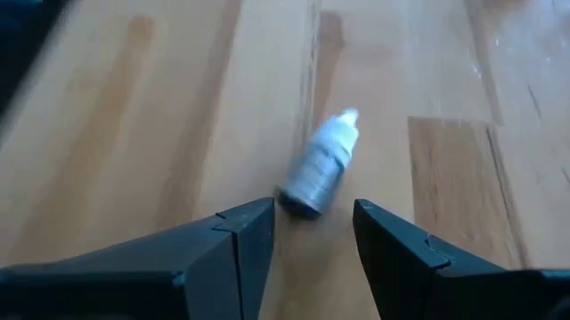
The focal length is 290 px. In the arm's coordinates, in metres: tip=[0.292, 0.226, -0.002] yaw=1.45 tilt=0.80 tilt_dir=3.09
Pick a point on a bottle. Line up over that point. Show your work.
Bottle: pixel (321, 166)
Spot straight below the gripper: (318, 208)
Offset right in the picture ≈ 0.002 m
Offset up in the picture ≈ 0.015 m
Picture right, in the arm's axes = (cos(yaw), sin(yaw)) = (cos(1.45), sin(1.45)) = (0.121, 0.993)
Picture up, in the arm's axes = (-sin(yaw), cos(yaw)) = (-0.993, 0.121)
Move = offset right × picture right + offset up × picture up = 0.002 × (0.121, 0.993) + 0.015 × (-0.993, 0.121) = (-0.015, 0.004) m
Goal = tip + move = (0.292, 0.226) + (-0.015, 0.004) = (0.277, 0.230) m
Distance to move = √((-0.015)² + 0.004²) = 0.016 m
Lined up to begin with (within 0.02 m)? 0.016 < 0.02, so yes
